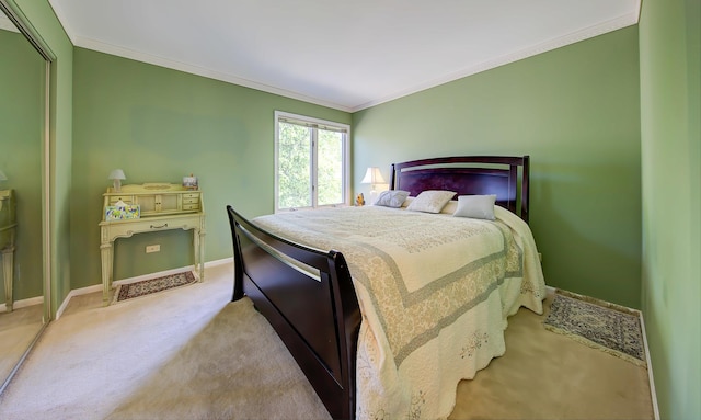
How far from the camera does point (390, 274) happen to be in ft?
4.17

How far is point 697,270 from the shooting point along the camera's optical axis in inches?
30.8

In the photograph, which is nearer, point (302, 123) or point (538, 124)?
point (538, 124)

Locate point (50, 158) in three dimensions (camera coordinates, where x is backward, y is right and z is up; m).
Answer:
(-2.17, -2.53, 0.44)

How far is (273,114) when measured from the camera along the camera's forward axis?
4.08 metres

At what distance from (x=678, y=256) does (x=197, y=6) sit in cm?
344

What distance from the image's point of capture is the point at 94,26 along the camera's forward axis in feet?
8.12

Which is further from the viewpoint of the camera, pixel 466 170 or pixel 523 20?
pixel 466 170

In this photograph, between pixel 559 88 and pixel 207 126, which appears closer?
pixel 559 88

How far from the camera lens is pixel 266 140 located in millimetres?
4035

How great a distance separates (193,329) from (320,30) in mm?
2962

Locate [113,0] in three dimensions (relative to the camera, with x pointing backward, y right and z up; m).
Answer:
(-2.12, -1.96, 1.73)

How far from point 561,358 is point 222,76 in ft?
15.3

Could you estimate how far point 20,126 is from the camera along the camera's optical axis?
1829 mm

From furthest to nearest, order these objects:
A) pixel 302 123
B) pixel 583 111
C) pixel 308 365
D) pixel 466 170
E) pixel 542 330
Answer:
pixel 302 123
pixel 466 170
pixel 583 111
pixel 542 330
pixel 308 365

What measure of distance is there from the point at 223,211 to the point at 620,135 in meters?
4.60

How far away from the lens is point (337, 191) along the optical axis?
5.14 m

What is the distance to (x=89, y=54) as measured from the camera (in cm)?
272

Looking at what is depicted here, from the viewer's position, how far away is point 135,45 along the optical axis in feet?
9.23

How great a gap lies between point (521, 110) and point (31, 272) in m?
4.93

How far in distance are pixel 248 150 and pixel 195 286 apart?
2012mm

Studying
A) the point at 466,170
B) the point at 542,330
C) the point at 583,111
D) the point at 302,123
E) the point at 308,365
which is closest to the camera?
the point at 308,365

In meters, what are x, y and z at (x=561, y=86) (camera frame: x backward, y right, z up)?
(-2.69, 2.21, 1.30)
